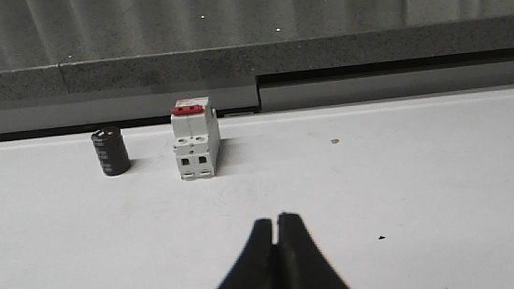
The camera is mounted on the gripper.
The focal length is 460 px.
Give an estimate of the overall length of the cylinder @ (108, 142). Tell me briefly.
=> Around 53 mm long.
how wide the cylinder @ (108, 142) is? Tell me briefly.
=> roughly 28 mm
